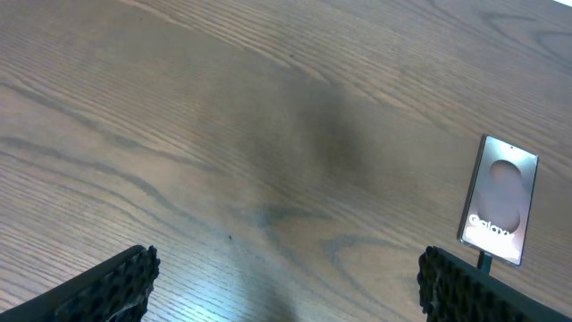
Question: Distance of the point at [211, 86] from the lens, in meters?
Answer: 0.404 meters

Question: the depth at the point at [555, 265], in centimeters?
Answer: 36.2 centimeters

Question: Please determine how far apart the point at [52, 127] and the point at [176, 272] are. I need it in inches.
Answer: 9.7 inches

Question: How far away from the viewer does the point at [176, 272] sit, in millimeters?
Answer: 324 millimeters

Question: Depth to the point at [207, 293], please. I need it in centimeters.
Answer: 32.0 centimeters

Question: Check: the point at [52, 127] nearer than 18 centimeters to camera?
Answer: No

